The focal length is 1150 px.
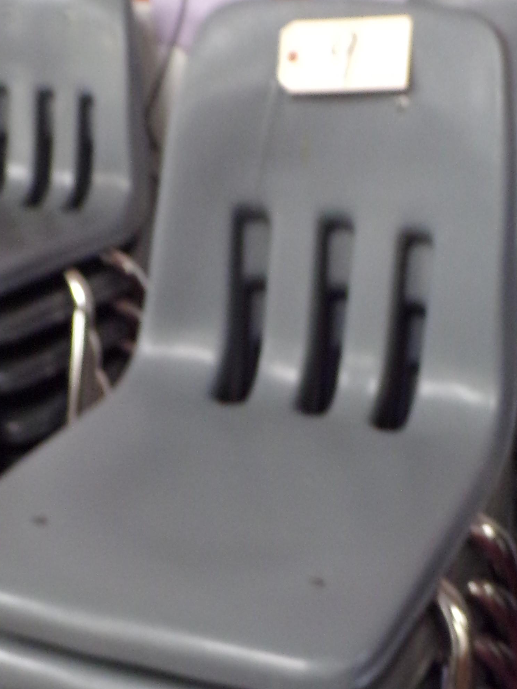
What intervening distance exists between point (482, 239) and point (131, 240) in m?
0.78

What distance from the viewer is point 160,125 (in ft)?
6.28

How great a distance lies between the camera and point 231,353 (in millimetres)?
1211

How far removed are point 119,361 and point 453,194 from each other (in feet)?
2.61

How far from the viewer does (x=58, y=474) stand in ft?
3.38

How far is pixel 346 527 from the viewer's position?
93 centimetres

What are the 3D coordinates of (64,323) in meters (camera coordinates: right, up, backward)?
(-0.26, 0.02, -1.62)

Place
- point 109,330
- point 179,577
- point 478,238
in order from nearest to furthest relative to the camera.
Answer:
point 179,577
point 478,238
point 109,330

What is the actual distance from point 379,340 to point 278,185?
183 millimetres

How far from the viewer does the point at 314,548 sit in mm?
903

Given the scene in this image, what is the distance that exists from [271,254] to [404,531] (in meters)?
0.37

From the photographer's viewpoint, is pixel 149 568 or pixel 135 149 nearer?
pixel 149 568

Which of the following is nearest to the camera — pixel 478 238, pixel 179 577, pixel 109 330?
pixel 179 577

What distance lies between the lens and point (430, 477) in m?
1.00

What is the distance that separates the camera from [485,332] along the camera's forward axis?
1058 mm

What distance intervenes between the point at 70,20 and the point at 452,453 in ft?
3.35

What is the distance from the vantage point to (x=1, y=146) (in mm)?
1864

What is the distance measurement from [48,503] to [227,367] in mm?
291

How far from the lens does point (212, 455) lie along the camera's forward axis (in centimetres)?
107

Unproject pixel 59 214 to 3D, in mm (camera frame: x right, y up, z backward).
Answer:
(-281, 181, -1734)

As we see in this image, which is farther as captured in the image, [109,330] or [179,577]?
[109,330]

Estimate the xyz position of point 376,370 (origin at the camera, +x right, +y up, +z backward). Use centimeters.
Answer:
(12, -3, -113)
